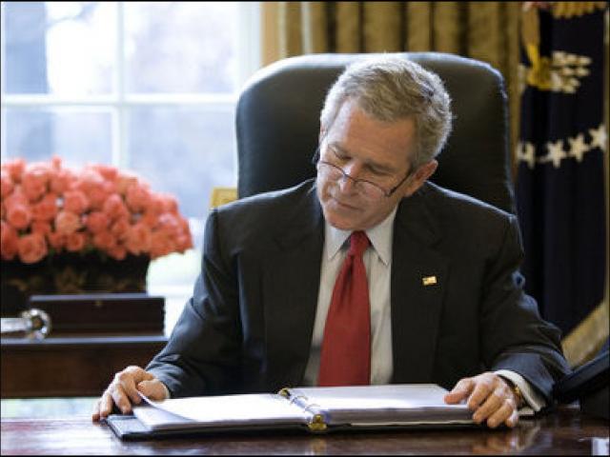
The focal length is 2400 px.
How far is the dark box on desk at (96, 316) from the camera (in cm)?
608.2
